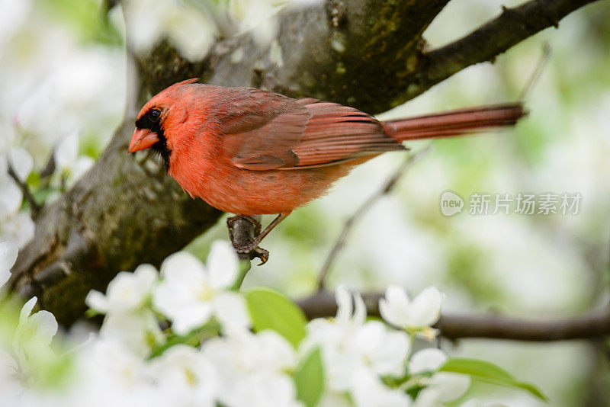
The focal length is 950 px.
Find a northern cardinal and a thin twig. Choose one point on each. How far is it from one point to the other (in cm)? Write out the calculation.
Northern cardinal: pixel (278, 143), depth: about 49.4 cm
Thin twig: pixel (361, 213), depth: about 61.9 cm
Offset across the image: about 6.3 cm
Depth offset = 61.9 - 49.4 = 12.5 cm
Total distance = sqrt(offset across the image^2 + depth offset^2) = sqrt(6.3^2 + 12.5^2) = 14.0 cm
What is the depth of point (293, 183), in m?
0.493
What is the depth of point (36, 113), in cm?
55.4
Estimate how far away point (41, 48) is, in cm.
62.5
